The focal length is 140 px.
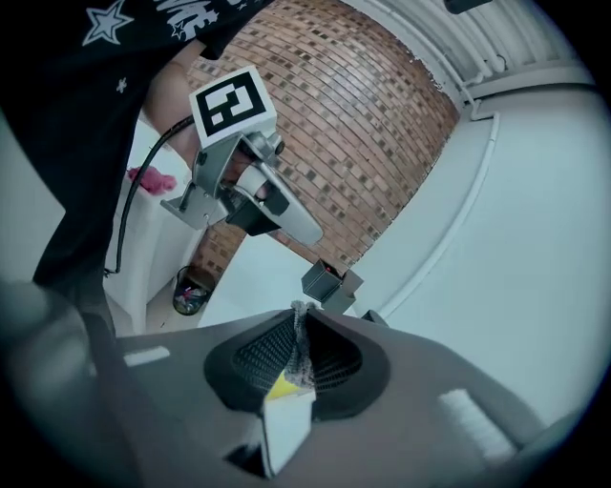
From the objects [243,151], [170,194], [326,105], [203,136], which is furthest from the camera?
[326,105]

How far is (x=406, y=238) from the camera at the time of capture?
0.653m

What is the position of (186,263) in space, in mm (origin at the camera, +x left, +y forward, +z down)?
(707, 738, 150)

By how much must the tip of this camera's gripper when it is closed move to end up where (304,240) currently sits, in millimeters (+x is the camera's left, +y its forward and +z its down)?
(-8, 47, -51)

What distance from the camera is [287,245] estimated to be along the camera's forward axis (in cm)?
80.2

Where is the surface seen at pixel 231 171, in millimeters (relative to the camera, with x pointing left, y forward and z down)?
(64, 115, -61)

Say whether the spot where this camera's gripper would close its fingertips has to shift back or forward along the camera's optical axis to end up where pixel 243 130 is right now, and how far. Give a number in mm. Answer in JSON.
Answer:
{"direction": "back", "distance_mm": 19}

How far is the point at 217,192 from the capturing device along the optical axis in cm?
10.9

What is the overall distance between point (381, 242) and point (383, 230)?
3.50 inches

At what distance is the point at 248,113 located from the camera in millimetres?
81

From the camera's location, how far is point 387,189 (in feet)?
2.419

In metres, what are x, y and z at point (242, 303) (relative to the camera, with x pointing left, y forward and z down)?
(0.129, 0.279, 0.138)

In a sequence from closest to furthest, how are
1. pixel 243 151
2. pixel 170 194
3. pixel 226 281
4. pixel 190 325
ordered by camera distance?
1. pixel 243 151
2. pixel 226 281
3. pixel 170 194
4. pixel 190 325

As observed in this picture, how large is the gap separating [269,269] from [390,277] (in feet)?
1.802

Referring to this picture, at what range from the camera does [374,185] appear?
0.725 m

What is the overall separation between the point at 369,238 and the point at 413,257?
0.306 m

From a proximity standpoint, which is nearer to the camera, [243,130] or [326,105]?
[243,130]

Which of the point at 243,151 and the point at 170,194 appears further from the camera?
the point at 170,194

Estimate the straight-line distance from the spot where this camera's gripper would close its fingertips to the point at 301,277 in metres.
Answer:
0.463

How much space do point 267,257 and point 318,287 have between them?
0.683ft

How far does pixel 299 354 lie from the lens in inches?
3.61

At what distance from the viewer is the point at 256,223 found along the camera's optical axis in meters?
0.184

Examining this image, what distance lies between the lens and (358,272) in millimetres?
816

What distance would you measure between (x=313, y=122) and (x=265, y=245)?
0.627 m

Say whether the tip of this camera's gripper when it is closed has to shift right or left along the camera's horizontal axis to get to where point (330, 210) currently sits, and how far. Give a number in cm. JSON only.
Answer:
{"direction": "right", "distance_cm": 15.7}

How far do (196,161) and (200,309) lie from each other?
3.465 feet
